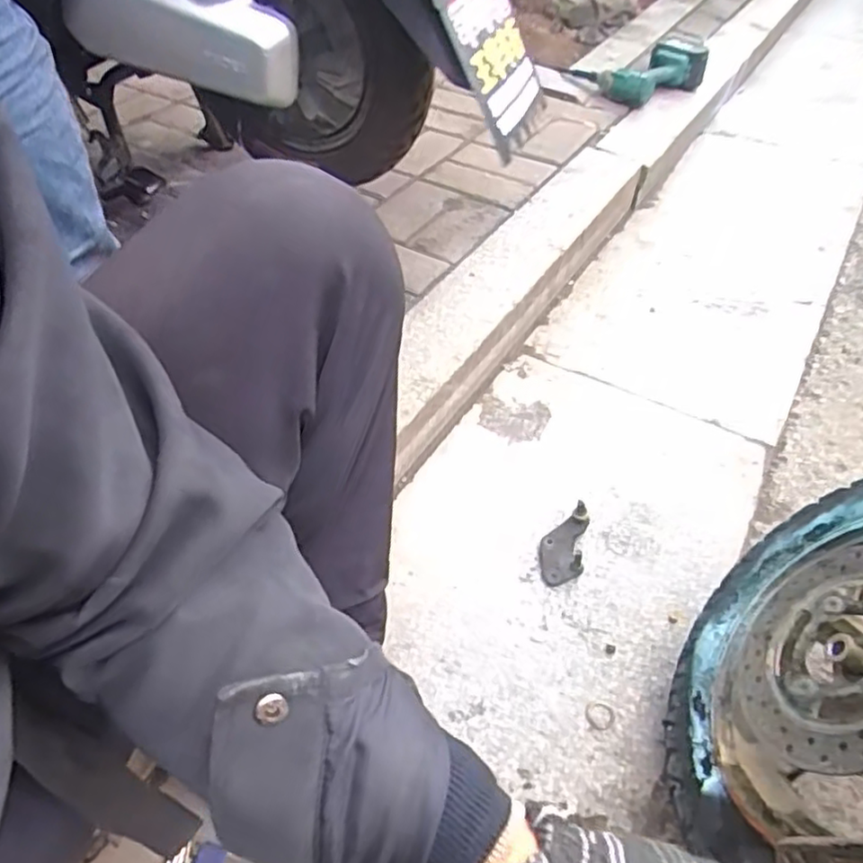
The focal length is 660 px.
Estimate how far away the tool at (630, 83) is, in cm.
152.3
